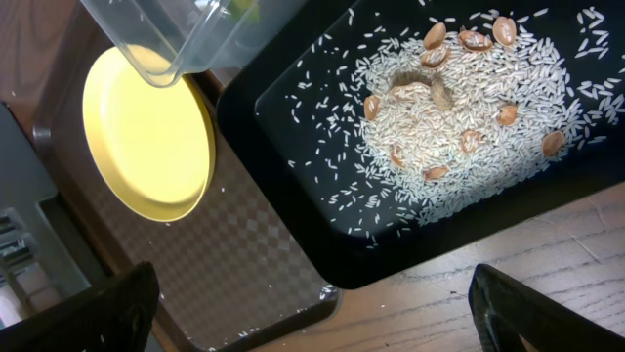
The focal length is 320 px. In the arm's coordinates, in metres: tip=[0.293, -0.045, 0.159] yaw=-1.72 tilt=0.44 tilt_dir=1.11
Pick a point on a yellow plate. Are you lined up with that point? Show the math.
Yellow plate: at (148, 127)
Going straight down, the gripper lands at: (401, 161)
Gap right in the image ≈ -0.271 m
Gap up in the image ≈ 0.009 m
Image right, in the arm's axes = (cos(yaw), sin(yaw)) = (cos(-1.72), sin(-1.72)) = (-0.149, -0.989)
Image up, in the arm's axes = (-sin(yaw), cos(yaw)) = (0.989, -0.149)
Move = gap right · image right + gap up · image up = -0.271 · (-0.149, -0.989) + 0.009 · (0.989, -0.149) = (0.049, 0.267) m
Target = tip + move = (0.293, -0.045) + (0.049, 0.267) = (0.342, 0.222) m
Distance to move = √(0.049² + 0.267²) = 0.271 m
Lined up (within 0.02 m)? 0.271 ≥ 0.02, so no
